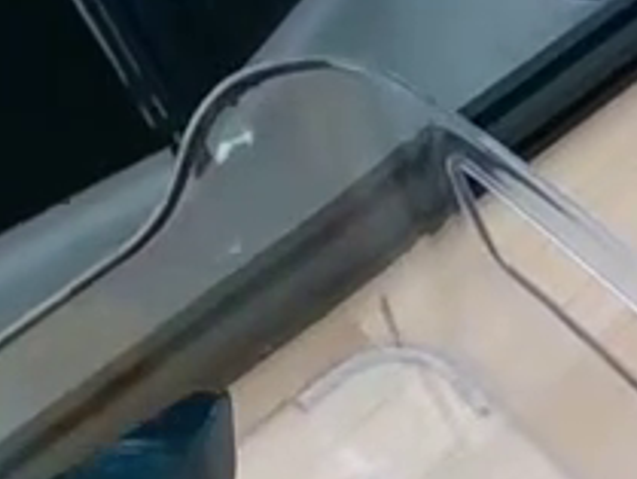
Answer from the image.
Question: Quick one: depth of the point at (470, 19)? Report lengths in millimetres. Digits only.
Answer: 1566

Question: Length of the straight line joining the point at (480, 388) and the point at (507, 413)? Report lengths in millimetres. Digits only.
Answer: 11

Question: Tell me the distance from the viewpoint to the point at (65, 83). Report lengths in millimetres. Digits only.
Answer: 1412

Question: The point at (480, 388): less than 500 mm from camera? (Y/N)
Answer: Y

